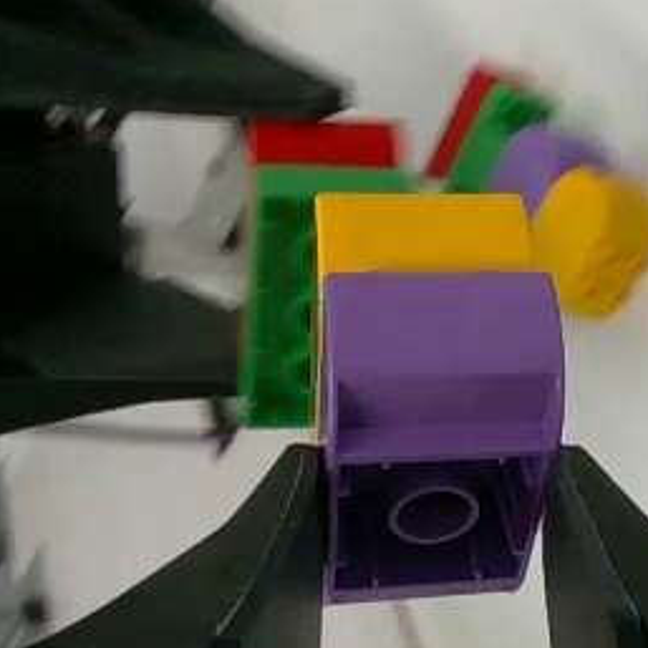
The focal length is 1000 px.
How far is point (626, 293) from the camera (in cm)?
40.4
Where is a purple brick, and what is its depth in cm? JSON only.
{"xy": [439, 369], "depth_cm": 12.7}
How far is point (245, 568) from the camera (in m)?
0.10
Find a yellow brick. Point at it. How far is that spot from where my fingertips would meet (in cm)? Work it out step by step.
Where the fingertips would meet: pixel (438, 469), depth ≈ 14.9 cm
Yellow brick: pixel (422, 230), depth ≈ 14.8 cm
Ahead = object depth − fingertip depth = 14.8 − 14.9 = -0.1 cm
Right of the fingertips ≈ -0.2 cm
Down from the fingertips ≈ -3.6 cm
Total distance = √(ahead² + right² + down²) = √((-0.1)² + (-0.2)² + (-3.6)²) = 3.6 cm
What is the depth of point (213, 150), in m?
0.75
